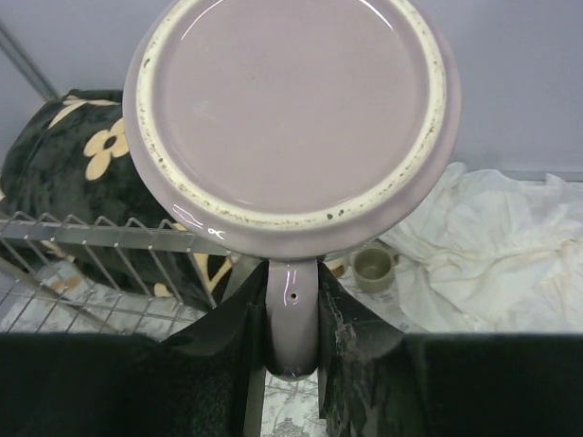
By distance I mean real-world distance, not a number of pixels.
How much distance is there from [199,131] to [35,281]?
472mm

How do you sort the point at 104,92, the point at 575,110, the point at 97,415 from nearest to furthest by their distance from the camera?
the point at 97,415, the point at 575,110, the point at 104,92

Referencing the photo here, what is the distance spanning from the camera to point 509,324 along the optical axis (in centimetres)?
47.9

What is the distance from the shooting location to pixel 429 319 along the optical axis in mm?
549

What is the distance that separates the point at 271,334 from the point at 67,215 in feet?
2.007

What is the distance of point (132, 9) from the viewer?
0.654m

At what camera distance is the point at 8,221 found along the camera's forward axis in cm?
35.2

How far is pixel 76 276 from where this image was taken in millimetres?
785

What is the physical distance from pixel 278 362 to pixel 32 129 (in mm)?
794

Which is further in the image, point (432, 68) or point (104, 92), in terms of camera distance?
point (104, 92)

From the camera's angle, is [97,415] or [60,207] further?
[60,207]

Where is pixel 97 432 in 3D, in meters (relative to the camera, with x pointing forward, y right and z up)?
(0.035, -0.019, -0.021)

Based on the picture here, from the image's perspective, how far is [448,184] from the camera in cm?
67.1

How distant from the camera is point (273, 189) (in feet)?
0.334

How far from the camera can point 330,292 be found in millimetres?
108

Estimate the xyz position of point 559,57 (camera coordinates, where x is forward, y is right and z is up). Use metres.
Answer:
(0.545, 0.400, 0.241)

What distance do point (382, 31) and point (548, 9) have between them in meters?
0.558

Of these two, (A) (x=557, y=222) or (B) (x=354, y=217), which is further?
(A) (x=557, y=222)

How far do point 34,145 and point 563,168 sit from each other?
0.976 meters

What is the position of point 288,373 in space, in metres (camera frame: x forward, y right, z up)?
(0.109, -0.001, -0.046)

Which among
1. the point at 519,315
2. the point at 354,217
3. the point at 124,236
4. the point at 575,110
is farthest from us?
the point at 575,110

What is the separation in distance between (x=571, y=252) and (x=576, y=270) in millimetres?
28

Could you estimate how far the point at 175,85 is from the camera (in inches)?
4.39
